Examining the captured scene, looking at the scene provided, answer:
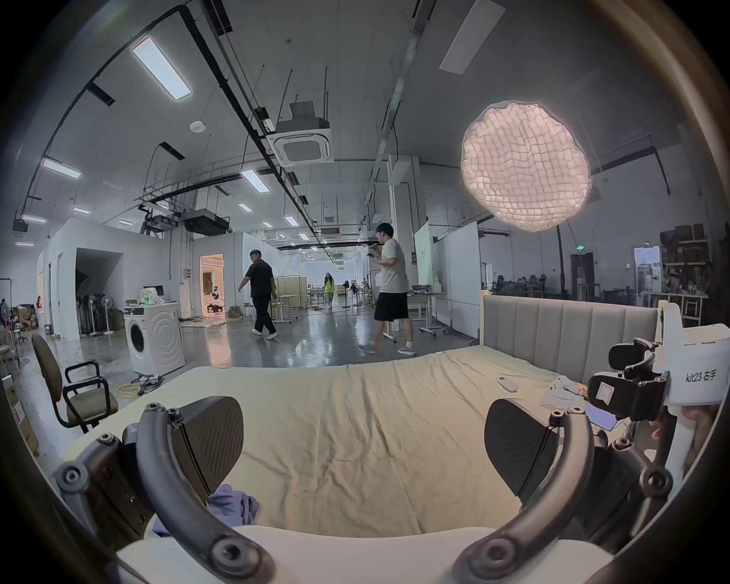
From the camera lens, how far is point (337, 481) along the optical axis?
39.0 cm

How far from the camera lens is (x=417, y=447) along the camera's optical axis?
1.663 ft

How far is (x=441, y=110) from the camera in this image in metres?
3.754

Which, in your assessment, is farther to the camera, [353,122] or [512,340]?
[353,122]

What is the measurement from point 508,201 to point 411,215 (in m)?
5.587

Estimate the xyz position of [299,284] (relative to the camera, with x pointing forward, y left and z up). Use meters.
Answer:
(7.010, 2.205, 0.269)

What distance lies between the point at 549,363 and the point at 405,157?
23.961 feet

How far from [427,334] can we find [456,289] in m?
0.956

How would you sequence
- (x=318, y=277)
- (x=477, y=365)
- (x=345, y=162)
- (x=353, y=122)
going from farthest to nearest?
(x=318, y=277) > (x=345, y=162) > (x=353, y=122) > (x=477, y=365)

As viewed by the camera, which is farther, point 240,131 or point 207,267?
point 207,267

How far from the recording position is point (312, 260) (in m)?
7.460

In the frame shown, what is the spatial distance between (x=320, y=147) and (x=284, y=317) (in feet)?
14.737

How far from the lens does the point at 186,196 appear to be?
5123mm

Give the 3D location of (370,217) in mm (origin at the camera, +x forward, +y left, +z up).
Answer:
(7677, -168, 2794)

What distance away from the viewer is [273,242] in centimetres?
754.4

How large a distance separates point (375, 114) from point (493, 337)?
5.518m

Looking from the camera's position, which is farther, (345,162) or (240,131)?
(345,162)

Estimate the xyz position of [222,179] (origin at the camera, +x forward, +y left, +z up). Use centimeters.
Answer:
(401.5, 345.7, 274.7)

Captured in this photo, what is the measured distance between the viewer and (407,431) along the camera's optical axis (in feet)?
1.944

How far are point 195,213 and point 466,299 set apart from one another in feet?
24.587

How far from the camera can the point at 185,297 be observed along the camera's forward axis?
5.705 metres

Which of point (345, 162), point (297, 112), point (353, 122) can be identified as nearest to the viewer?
point (297, 112)

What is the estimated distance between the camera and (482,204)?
4.286ft
